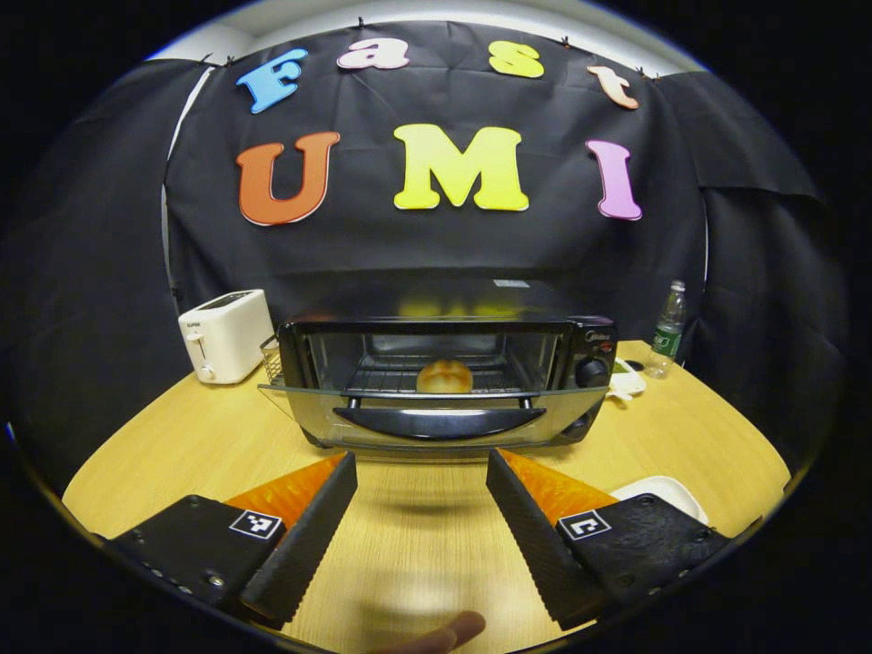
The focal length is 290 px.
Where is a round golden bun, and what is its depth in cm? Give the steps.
Position in the image: (444, 375)
Opposite edges: (418, 376), (471, 376)
Apparent span = 471 - 418 = 53 px
Real span ~ 6.2 cm
Depth = focal length * real span / apparent span = 290 * 6.2 / 53 = 33.9 cm
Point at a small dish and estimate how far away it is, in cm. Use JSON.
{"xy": [624, 381], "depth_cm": 39.6}
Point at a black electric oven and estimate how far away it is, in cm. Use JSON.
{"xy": [588, 346], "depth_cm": 22.6}
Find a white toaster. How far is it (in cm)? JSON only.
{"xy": [224, 334], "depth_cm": 39.8}
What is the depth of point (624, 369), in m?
0.433
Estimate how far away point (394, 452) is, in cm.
30.3
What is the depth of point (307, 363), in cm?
25.2
